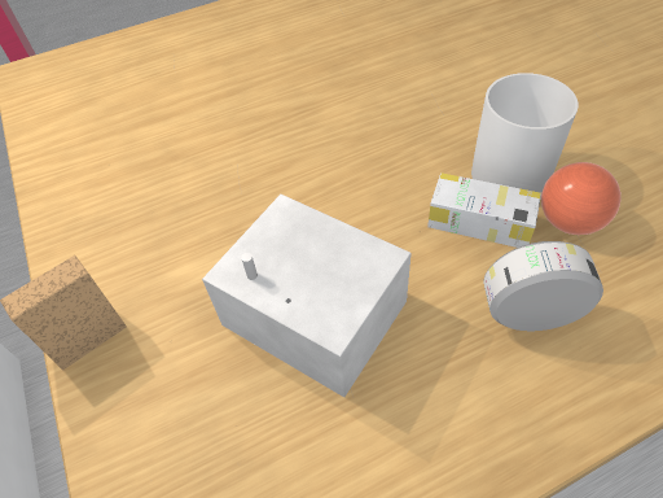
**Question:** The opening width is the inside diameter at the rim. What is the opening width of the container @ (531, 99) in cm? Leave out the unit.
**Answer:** 7.6

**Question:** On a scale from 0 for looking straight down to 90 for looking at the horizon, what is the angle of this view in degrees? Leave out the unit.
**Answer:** 38

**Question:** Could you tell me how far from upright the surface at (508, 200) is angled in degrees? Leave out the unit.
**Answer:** 90

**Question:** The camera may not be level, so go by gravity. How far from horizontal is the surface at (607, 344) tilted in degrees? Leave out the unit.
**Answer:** 0

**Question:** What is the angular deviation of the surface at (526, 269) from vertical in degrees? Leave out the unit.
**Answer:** 60

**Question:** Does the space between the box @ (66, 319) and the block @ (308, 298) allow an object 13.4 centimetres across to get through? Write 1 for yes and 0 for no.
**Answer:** 0

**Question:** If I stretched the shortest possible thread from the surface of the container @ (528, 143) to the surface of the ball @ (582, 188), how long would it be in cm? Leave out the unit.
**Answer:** 0.7

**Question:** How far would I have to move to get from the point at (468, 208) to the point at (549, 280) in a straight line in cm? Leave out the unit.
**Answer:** 12.4

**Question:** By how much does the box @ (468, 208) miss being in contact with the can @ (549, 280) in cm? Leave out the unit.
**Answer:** 5.2

